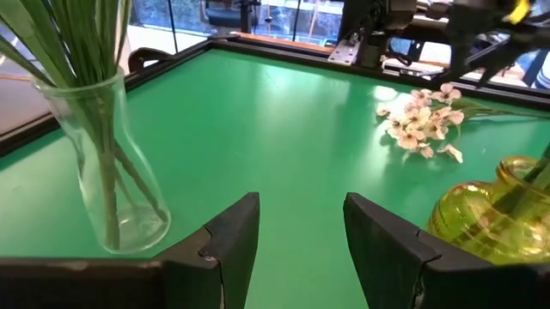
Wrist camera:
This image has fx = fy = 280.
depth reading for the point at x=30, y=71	15.1 centimeters.
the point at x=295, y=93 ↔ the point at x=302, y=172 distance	22.8 centimeters.
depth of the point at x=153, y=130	39.8 centimeters.
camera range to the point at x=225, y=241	6.8 centimeters.
